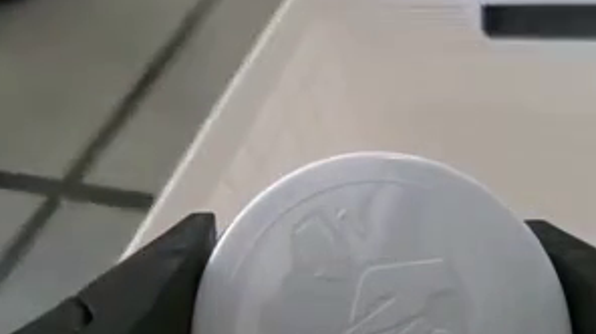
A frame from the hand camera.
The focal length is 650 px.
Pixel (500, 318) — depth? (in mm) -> 82 millimetres
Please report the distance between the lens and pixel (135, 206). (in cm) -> 173.9 centimetres
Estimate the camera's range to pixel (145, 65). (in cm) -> 225.0 centimetres
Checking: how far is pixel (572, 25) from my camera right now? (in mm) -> 354 millimetres
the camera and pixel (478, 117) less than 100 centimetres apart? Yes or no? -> yes
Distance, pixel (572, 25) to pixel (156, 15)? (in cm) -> 229.8 centimetres
